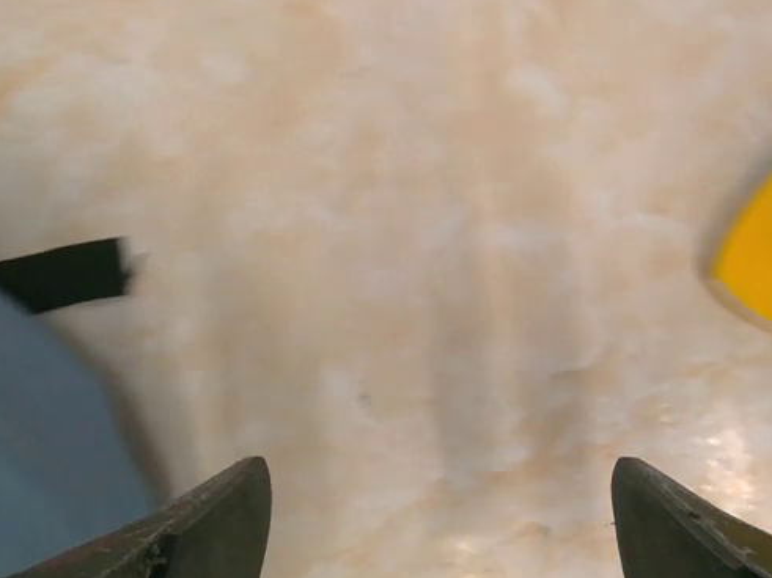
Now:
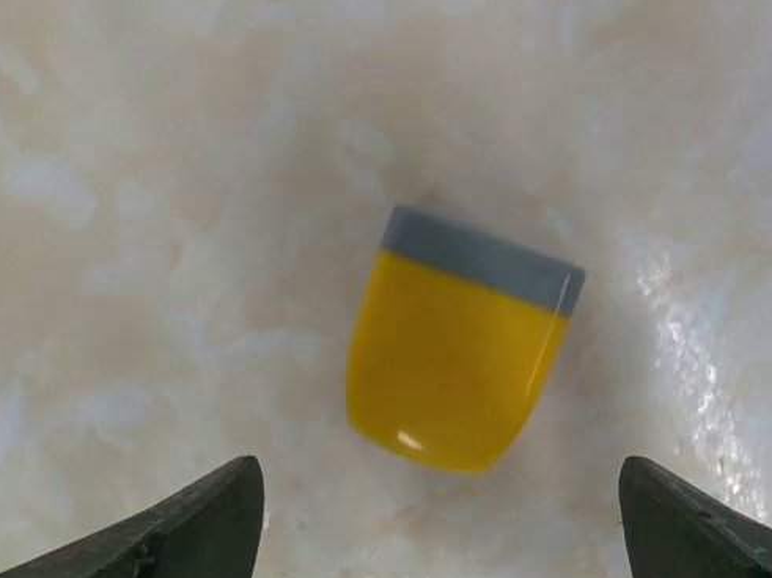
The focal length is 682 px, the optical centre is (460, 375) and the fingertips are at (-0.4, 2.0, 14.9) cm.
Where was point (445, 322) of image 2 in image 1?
out of view
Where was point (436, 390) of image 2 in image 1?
out of view
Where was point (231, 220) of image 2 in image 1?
[657, 137]
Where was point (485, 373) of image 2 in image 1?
out of view
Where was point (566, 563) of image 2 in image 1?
out of view
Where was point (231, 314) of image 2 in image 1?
[632, 198]
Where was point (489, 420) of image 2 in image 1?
out of view
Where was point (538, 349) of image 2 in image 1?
out of view
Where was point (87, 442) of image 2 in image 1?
[498, 258]
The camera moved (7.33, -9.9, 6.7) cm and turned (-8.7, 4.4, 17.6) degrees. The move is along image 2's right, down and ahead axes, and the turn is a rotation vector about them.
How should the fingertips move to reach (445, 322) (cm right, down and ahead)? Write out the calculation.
Same point in image 1: out of view, so can't triangulate
Depth ≈ 14.3 cm
Right of the camera = (x − centre x) × depth ÷ focal length = (445 − 460) × 14.3 ÷ 682 = -0.3 cm
Down from the camera = (y − centre y) × depth ÷ focal length = (322 − 375) × 14.3 ÷ 682 = -1.1 cm
Offset = (right, down, depth) − fingertips = (-0.3, -1.1, 14.3) − (-0.4, 2.0, 14.9) = (0.1, -3.1, -0.6) cm
Between the fingers? no
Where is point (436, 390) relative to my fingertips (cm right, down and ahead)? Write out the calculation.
Same point in image 1: out of view, so can't triangulate
Depth ≈ 14.6 cm
Right of the camera = (x − centre x) × depth ÷ focal length = (436 − 460) × 14.6 ÷ 682 = -0.5 cm
Down from the camera = (y − centre y) × depth ÷ focal length = (390 − 375) × 14.6 ÷ 682 = 0.3 cm
Offset = (right, down, depth) − fingertips = (-0.5, 0.3, 14.6) − (-0.4, 2.0, 14.9) = (-0.1, -1.7, -0.3) cm
Between the fingers? maybe
